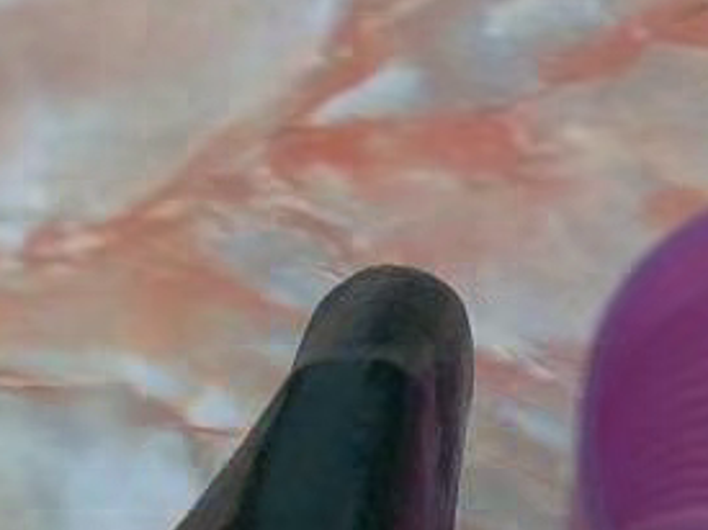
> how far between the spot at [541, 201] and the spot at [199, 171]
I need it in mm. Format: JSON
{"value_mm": 79}
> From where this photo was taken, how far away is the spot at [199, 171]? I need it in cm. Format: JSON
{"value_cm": 24.5}
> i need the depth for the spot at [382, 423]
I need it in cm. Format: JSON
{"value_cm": 6.9}
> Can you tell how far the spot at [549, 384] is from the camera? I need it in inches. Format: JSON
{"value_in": 8.3}
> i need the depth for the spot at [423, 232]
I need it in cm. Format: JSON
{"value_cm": 23.4}
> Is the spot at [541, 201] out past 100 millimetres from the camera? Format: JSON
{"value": true}
